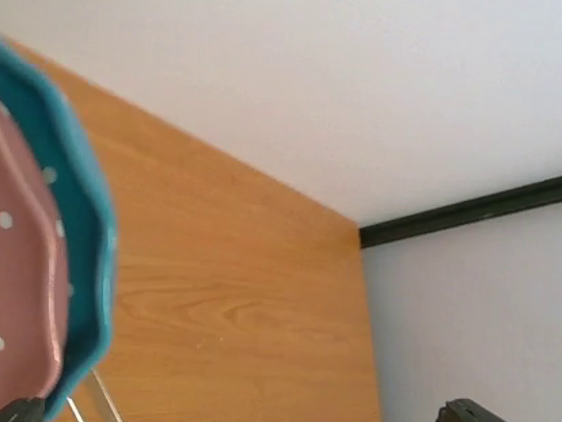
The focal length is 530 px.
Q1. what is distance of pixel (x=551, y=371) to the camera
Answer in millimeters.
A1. 738 millimeters

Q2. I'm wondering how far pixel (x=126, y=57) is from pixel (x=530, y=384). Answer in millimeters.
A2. 671 millimeters

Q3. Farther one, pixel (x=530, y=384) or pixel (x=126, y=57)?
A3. pixel (x=530, y=384)

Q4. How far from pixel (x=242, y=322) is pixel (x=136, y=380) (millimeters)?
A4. 162 millimeters

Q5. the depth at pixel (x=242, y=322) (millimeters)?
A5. 566 millimeters

